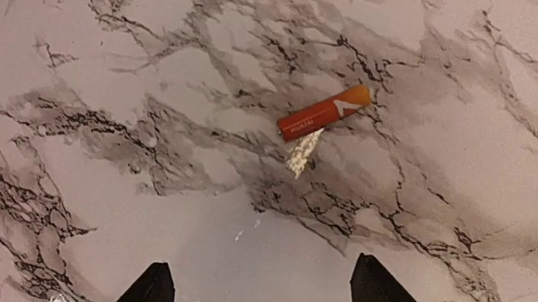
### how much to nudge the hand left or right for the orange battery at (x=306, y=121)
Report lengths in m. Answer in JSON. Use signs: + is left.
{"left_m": -0.020}

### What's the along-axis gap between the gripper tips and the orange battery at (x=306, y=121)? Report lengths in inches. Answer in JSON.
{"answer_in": 2.6}

